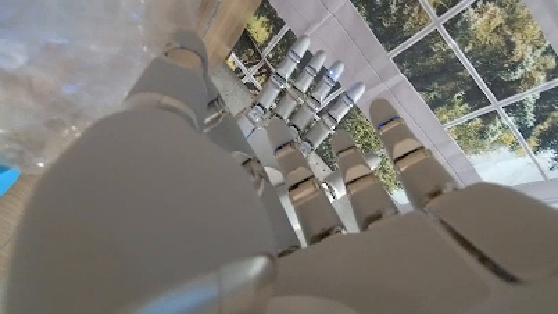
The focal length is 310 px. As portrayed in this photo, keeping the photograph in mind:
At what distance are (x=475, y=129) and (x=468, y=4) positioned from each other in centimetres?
25.1

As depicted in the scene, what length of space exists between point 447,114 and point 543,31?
0.21 m

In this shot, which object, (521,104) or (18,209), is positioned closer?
(18,209)

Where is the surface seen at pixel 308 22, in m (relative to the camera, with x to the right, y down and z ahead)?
(0.070, -0.280, 0.701)

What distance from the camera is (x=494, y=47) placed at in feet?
1.74

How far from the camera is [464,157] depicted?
0.71 meters

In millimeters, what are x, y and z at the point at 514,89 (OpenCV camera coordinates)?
(437, -115, 556)

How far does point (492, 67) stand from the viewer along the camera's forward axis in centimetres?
55.3

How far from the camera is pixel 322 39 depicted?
71.0 centimetres

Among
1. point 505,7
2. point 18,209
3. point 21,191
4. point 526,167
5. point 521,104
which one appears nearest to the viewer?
point 21,191

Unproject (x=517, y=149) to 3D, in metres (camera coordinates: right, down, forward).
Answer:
(0.497, -0.015, 0.625)

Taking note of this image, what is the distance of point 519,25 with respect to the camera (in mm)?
489

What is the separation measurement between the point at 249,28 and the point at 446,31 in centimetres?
46.9

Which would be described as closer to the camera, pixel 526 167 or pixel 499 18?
pixel 499 18

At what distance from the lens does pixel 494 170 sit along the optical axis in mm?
682

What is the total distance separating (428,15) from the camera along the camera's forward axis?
0.56 metres

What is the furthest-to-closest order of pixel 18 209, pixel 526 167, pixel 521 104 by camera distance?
pixel 526 167 > pixel 521 104 > pixel 18 209

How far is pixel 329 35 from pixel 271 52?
183 millimetres

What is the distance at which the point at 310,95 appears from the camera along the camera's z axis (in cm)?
35.1

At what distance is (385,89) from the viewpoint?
0.70 meters

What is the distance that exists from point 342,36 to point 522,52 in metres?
0.33

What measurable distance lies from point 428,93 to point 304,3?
0.32 metres
